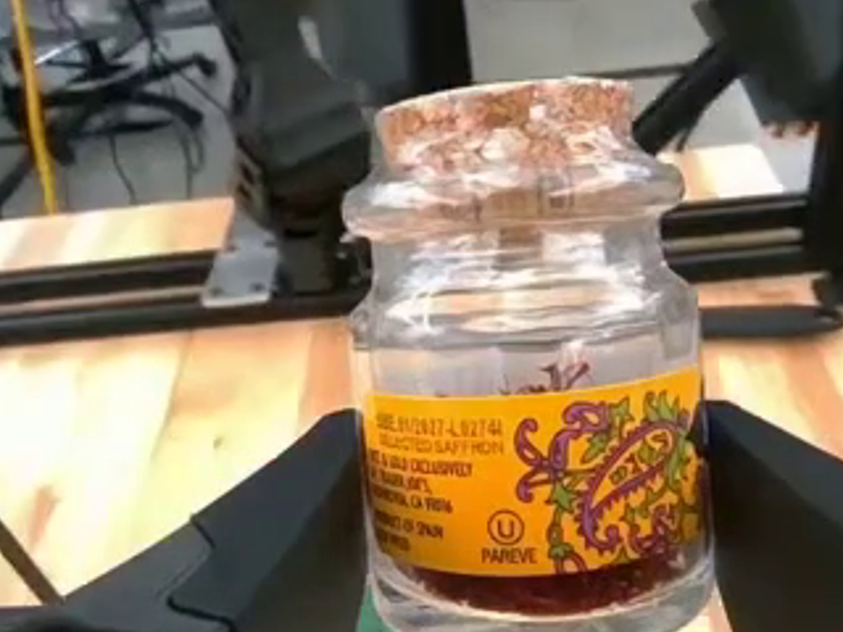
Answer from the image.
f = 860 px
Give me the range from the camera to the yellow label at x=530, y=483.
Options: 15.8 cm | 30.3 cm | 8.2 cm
8.2 cm
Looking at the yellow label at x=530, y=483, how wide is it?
1.8 cm
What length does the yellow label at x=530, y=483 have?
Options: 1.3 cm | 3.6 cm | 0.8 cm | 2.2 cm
3.6 cm
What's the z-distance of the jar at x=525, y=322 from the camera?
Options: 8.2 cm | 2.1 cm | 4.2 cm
8.2 cm
